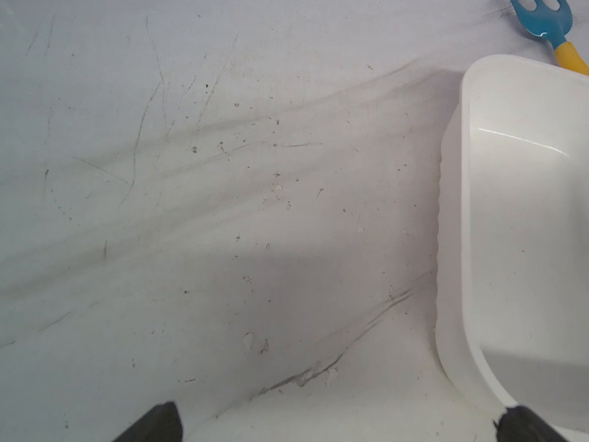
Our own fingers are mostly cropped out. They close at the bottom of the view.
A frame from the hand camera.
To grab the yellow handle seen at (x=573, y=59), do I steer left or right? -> That's right.
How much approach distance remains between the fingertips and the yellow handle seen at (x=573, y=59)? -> About 32.4 cm.
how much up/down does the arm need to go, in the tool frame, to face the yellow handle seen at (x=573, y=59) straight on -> Roughly 8.5 cm up.
